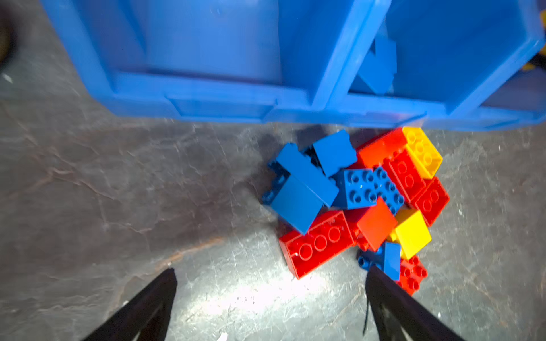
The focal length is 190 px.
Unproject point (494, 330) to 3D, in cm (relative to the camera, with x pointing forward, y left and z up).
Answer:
(25.1, -29.5, -20.1)

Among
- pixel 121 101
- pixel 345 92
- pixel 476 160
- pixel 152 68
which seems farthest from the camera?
pixel 476 160

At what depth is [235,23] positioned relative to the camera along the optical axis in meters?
0.194

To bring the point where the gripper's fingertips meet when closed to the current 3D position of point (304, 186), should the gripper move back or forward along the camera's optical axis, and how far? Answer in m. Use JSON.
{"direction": "forward", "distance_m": 0.070}

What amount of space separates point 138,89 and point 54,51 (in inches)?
4.33

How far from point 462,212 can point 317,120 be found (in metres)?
0.256

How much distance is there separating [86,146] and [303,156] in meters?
0.176

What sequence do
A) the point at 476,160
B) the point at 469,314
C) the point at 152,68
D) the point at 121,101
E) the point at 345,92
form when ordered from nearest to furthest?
the point at 121,101, the point at 345,92, the point at 152,68, the point at 469,314, the point at 476,160

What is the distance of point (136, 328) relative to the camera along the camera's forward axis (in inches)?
2.68

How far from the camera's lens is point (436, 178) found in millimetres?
223

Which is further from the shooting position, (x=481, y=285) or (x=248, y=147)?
(x=481, y=285)

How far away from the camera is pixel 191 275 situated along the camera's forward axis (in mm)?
161

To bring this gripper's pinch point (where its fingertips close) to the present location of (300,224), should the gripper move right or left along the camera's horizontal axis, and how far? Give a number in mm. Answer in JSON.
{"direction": "right", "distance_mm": 24}

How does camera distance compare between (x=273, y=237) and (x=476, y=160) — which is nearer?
(x=273, y=237)

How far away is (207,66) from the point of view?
0.181 m

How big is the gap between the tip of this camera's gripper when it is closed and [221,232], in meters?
0.088

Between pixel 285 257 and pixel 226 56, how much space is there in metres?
0.189

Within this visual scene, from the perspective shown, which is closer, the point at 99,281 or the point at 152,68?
the point at 99,281

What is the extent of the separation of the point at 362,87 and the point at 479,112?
0.132 metres

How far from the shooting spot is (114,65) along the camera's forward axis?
114 millimetres

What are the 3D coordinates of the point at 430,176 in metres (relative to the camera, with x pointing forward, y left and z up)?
(0.221, -0.185, -0.009)

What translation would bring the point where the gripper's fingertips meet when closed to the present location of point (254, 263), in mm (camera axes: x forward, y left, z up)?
(81, 15, -32)

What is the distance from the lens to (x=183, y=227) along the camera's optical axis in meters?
0.163

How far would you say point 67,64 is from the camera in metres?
0.153

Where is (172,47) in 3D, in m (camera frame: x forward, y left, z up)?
(0.174, 0.090, 0.103)

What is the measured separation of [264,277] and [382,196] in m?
0.140

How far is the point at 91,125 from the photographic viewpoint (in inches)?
6.03
